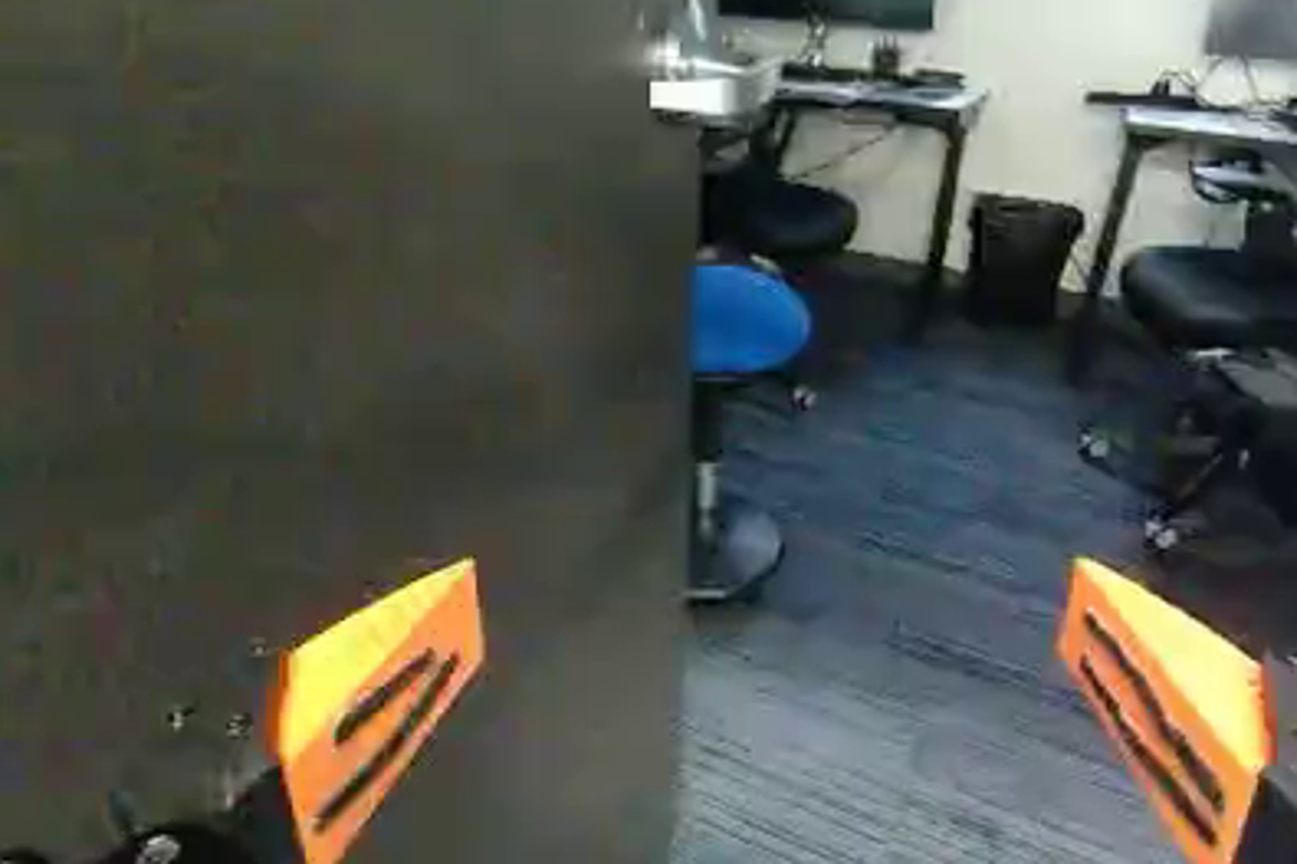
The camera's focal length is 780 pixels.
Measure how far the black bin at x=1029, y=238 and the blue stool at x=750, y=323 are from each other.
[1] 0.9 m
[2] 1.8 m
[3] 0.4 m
2
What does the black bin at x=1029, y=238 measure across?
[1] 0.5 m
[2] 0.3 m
2
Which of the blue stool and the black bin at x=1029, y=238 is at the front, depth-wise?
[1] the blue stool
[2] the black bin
1
